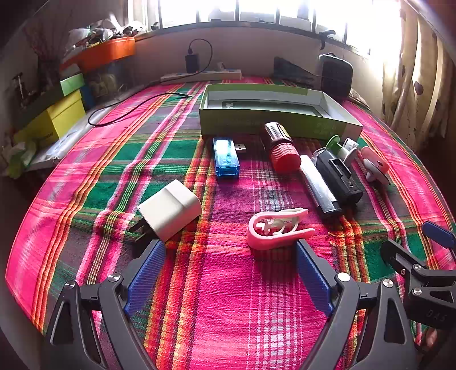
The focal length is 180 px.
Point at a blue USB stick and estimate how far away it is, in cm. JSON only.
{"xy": [226, 161], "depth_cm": 15.9}
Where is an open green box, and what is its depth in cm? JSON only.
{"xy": [274, 117], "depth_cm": 19.7}
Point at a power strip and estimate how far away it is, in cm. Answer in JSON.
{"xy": [201, 76], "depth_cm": 45.2}
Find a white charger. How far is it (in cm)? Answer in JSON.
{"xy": [171, 211], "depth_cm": 11.9}
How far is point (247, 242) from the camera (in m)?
0.12
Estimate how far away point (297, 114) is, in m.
0.19
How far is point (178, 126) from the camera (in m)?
0.24
